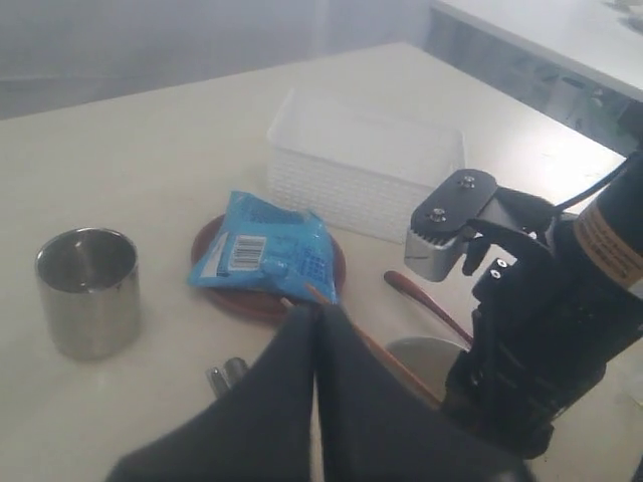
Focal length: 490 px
The surface at <362, 69> is how far from the surface at <501, 53>? No need to be exact. -> Around 0.8 m.
Figure out whether the surface at <631, 305> or the surface at <501, 53> is nearer the camera. -> The surface at <631, 305> is nearer.
what's the real distance the surface at <577, 46> to the surface at <315, 47>
No need to be exact. -> It comes to 0.7 m.
Need depth of the surface at <315, 47> from the camera. No need to be exact. -> That's 1.2 m.
Camera distance of the surface at <156, 64>? No need to be exact. -> Around 0.9 m.
